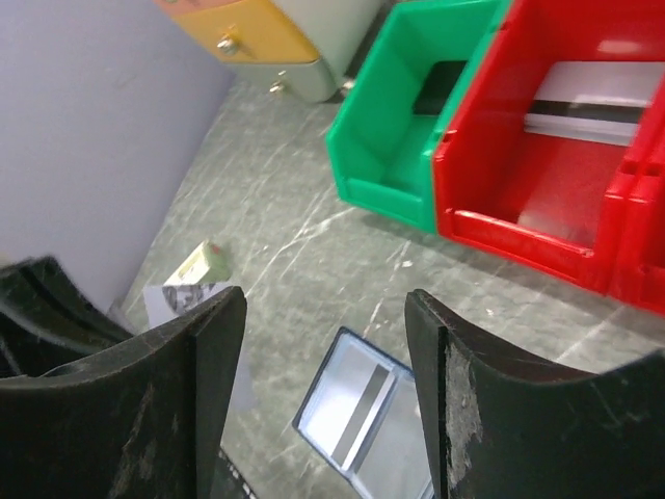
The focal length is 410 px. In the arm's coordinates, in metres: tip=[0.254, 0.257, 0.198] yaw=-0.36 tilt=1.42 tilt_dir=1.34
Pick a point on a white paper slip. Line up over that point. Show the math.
White paper slip: pixel (585, 101)
Going straight down, the gripper lands at: (510, 370)
Offset right in the picture ≈ 0.095 m
Offset up in the picture ≈ 0.180 m
Picture right, in the arm's axes = (cos(yaw), sin(yaw)) = (cos(-0.36), sin(-0.36)) = (0.936, -0.352)
Picture up, in the arm's axes = (-sin(yaw), cos(yaw)) = (0.352, 0.936)
Move = offset right × picture right + offset up × picture up = 0.095 × (0.936, -0.352) + 0.180 × (0.352, 0.936) = (0.152, 0.135) m
Target = tip + move = (0.254, 0.257) + (0.152, 0.135) = (0.406, 0.392) m
Distance to move = √(0.152² + 0.135²) = 0.203 m
Lined up before moving (within 0.02 m)? 0.203 ≥ 0.02, so no
